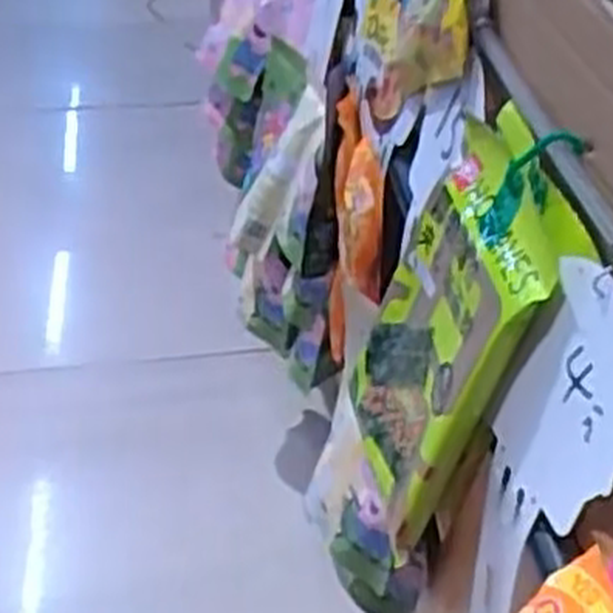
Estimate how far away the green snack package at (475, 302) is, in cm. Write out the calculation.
Opposite edges: (560, 190), (390, 542)
True span ≈ 22.1 cm
Span in pixels = √((560 − 390)² + (542 − 190)²) = 391 px
Focal length ≈ 1090 px
Distance from the camera = focal length × true span ÷ span in pixels = 1090 × 22.1 ÷ 391 = 61.6 cm
